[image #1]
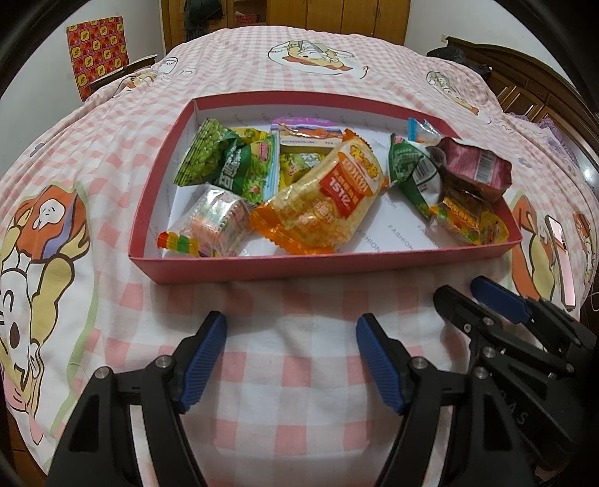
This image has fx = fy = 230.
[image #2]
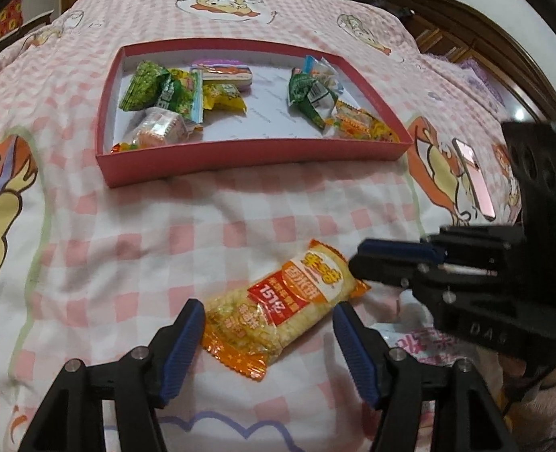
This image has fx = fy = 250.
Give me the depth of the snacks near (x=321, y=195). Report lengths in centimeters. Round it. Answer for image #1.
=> Roughly 11 cm.
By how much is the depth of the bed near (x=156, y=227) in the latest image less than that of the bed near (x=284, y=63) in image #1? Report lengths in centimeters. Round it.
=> 28 cm.
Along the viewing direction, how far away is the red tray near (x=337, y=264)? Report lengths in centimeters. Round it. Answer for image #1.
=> Roughly 11 cm.
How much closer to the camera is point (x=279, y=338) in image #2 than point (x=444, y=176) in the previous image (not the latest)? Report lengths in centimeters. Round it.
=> 3 cm.
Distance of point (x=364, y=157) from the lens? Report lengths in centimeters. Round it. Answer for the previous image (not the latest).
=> Roughly 13 cm.
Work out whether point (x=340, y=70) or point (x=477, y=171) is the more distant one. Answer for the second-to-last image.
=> Point (x=340, y=70).
